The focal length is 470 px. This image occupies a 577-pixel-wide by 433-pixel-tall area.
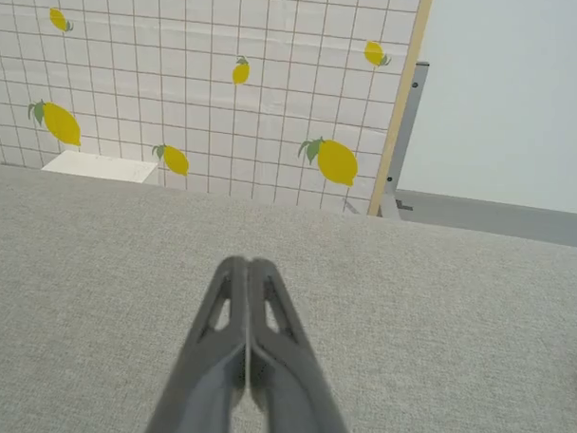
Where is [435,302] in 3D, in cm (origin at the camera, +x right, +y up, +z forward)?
(10.6, -6.3, 35.5)

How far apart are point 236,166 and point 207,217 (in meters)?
0.567

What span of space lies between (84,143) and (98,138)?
0.038 metres

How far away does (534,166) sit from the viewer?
1.108m

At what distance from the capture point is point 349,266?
38.0cm

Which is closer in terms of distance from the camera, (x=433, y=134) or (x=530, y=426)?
(x=530, y=426)

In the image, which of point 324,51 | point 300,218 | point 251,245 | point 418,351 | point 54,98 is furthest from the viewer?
point 54,98

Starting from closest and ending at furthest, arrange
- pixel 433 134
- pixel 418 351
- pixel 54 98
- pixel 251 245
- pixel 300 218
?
1. pixel 418 351
2. pixel 251 245
3. pixel 300 218
4. pixel 54 98
5. pixel 433 134

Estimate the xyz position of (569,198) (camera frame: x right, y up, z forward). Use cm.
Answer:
(63.2, 3.8, 113.7)

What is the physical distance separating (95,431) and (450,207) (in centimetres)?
107.8

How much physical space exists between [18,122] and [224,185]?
0.481m

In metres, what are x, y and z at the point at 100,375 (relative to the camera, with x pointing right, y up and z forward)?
(-0.105, -0.090, 0.253)

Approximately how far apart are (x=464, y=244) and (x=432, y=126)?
692 millimetres

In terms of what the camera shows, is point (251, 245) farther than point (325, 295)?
Yes

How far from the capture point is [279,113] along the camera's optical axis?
0.907 meters

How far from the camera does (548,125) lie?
1.061 m

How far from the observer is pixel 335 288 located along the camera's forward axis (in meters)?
0.351

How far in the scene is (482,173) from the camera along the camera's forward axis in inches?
44.46

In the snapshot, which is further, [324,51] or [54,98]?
[54,98]

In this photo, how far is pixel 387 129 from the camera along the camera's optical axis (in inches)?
35.44

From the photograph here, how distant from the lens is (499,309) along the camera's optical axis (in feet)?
1.180

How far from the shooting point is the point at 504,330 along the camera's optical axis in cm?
33.8

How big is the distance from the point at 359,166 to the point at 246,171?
226 millimetres
